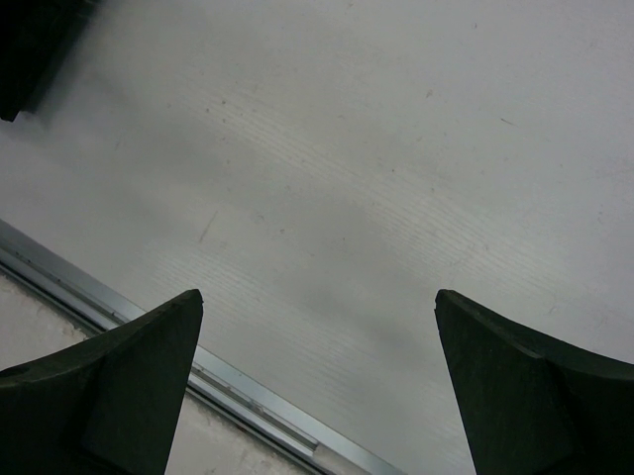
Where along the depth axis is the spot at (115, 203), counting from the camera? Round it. From the lens, the spot at (115, 203) is about 13 in away.
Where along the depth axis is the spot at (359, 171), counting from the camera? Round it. The spot at (359, 171) appears at a camera distance of 12 in.
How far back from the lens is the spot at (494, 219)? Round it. The camera sees the spot at (494, 219) at a depth of 11 in.
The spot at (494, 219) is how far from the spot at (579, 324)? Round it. A straight line from the spot at (579, 324) to the spot at (494, 219) would be 4 in long.
